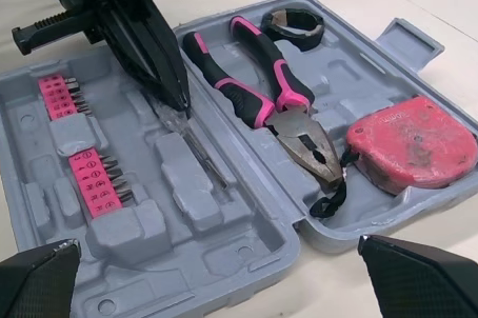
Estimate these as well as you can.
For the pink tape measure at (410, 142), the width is 6.3 cm.
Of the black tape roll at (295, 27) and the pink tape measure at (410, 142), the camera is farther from the black tape roll.
